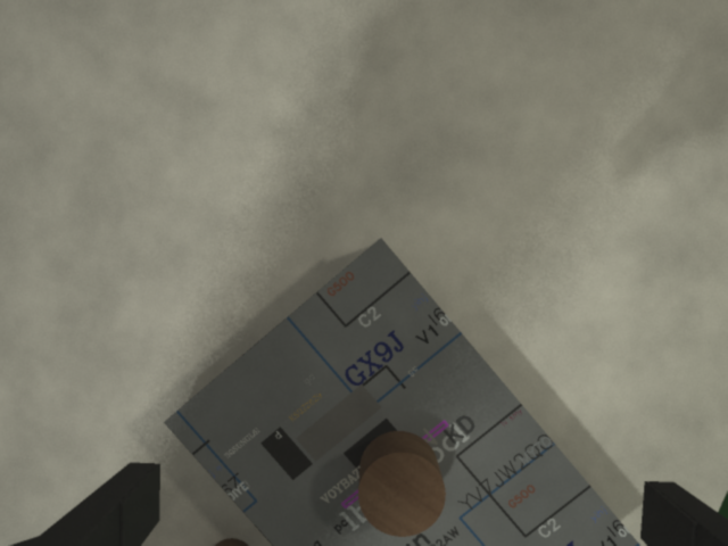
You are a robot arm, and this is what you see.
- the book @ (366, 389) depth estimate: 25 cm
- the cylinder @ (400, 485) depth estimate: 22 cm
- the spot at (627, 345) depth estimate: 28 cm
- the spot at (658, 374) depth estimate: 28 cm
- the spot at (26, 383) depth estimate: 29 cm
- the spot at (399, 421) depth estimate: 25 cm
